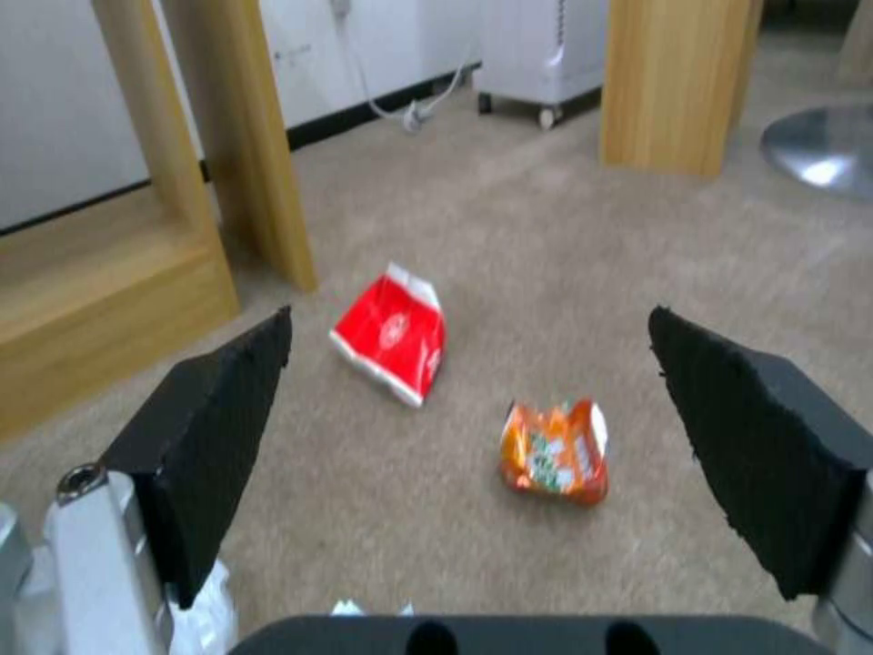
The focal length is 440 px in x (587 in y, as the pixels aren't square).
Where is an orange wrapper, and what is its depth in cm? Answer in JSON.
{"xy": [555, 451], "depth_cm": 39.3}
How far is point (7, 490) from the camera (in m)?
0.47
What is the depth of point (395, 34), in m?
1.45
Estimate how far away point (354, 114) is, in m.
1.42
